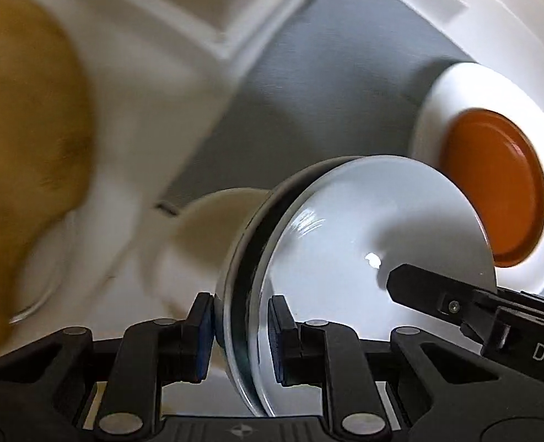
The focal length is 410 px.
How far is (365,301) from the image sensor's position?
0.177m

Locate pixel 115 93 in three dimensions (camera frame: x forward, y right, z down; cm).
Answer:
(29.0, -11.9, -9.7)

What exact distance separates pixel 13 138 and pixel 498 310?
12.34 inches

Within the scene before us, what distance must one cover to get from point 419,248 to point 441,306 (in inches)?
1.10

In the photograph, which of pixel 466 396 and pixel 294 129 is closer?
pixel 466 396

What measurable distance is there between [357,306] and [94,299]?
19.1 centimetres

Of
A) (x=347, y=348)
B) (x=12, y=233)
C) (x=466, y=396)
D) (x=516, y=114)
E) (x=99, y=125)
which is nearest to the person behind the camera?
(x=466, y=396)

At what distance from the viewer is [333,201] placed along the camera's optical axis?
6.30 inches

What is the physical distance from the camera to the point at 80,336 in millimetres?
89

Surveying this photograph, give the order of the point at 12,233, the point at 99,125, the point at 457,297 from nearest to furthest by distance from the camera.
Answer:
1. the point at 457,297
2. the point at 12,233
3. the point at 99,125

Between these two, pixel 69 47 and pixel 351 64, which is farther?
pixel 351 64

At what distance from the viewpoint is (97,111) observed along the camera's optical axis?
0.939 ft

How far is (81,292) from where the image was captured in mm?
271

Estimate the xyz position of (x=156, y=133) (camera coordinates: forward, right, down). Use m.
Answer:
(0.296, -0.085, -0.065)

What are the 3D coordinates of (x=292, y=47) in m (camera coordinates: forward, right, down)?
(0.325, 0.019, -0.145)

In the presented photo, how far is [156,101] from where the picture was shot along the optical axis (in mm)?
297

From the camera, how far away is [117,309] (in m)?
0.276

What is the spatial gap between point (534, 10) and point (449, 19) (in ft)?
0.573

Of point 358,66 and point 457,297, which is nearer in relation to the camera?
point 457,297

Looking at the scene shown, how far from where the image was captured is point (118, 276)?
27.9 cm

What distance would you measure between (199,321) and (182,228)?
0.177 m

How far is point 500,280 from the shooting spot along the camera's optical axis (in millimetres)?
348

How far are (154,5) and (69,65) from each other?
84 mm
